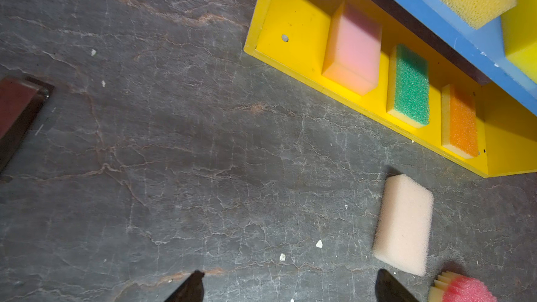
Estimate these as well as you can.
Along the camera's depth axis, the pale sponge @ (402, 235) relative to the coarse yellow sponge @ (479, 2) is farther.
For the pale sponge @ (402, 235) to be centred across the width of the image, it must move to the left.
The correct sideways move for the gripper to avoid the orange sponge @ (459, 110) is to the left.
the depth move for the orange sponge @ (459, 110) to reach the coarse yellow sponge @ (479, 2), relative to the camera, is closer
